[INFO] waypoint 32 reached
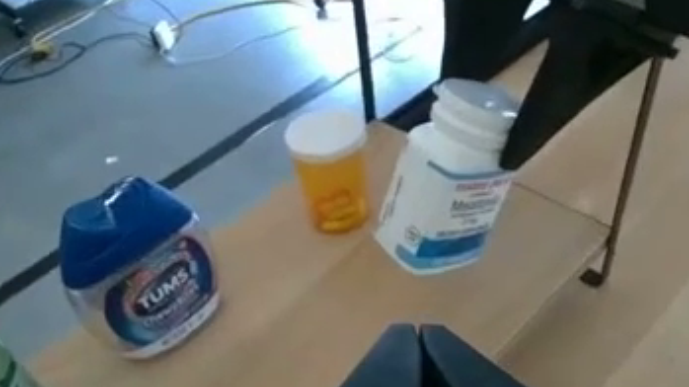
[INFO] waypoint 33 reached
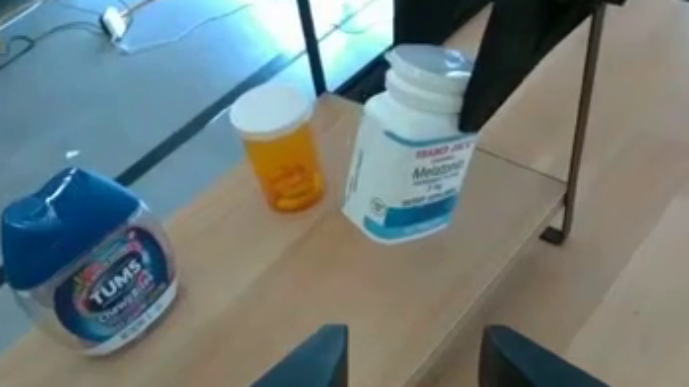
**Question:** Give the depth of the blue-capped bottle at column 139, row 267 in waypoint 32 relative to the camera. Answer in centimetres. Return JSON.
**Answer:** {"result_cm": 28.3}

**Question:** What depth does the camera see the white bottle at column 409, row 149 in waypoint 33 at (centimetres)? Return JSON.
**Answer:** {"result_cm": 27.5}

